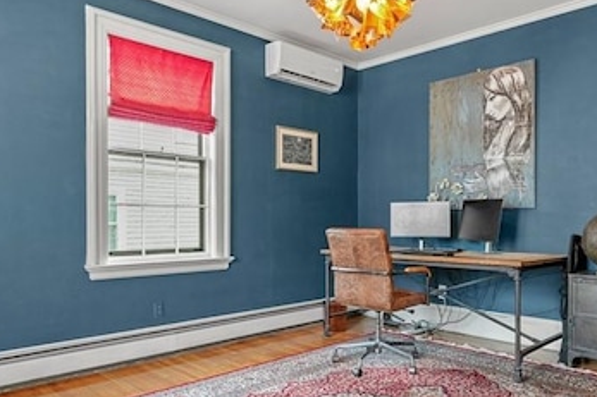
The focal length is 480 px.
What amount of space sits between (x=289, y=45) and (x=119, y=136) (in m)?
1.72

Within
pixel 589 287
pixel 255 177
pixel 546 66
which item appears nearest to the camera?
pixel 589 287

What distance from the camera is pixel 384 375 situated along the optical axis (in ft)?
10.1

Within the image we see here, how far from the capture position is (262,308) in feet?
14.5

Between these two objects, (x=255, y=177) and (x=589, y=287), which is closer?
(x=589, y=287)

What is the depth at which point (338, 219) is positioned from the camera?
16.8 feet

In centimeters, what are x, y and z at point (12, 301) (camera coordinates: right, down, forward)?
(-176, 66, 320)

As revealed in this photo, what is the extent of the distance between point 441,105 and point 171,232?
272 cm

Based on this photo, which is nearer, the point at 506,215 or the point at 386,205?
the point at 506,215

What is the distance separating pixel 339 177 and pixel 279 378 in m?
2.55

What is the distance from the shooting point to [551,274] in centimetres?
369

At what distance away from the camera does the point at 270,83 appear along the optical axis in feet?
15.2

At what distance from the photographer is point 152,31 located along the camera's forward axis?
3.89 meters

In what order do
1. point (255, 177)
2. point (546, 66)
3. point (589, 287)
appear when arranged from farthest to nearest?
point (255, 177) → point (546, 66) → point (589, 287)

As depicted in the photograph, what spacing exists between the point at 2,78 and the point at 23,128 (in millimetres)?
314

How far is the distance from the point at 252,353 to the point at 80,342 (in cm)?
120

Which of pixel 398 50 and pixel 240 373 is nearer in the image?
pixel 240 373

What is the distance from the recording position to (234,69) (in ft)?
14.4

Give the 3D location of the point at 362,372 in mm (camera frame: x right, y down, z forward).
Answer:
(437, 1166, 3127)

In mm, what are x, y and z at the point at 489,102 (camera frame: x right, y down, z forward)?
(1717, -856, 4143)

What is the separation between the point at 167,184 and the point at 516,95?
3011mm

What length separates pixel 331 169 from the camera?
5.09m

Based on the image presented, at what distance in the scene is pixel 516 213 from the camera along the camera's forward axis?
12.9 feet
